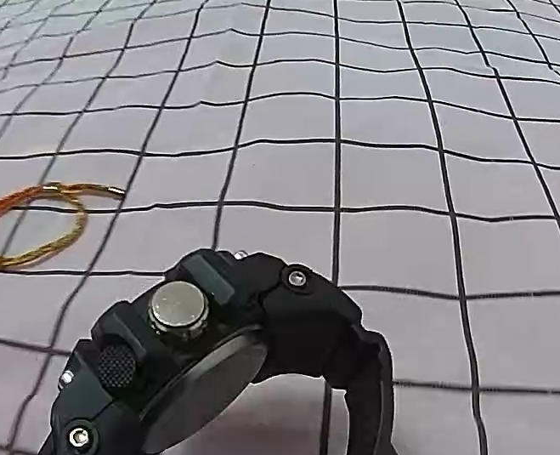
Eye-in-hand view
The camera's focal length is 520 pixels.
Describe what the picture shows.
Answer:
A chunky black watch lies on a pale cloth with dark grid lines, with part of a yellow-orange cord loop at the left.
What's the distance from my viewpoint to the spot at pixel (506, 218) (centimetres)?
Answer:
19.8 cm
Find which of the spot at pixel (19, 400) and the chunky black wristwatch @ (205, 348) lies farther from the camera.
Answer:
the spot at pixel (19, 400)
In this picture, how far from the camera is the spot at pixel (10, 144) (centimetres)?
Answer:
25.9 cm
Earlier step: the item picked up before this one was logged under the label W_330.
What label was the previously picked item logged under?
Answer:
It was logged under the label W_330.
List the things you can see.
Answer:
A black watch, a yellow-orange cord, a checked cloth.
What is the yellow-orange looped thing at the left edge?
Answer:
It looks like a braided cord or bracelet with a metal tip.
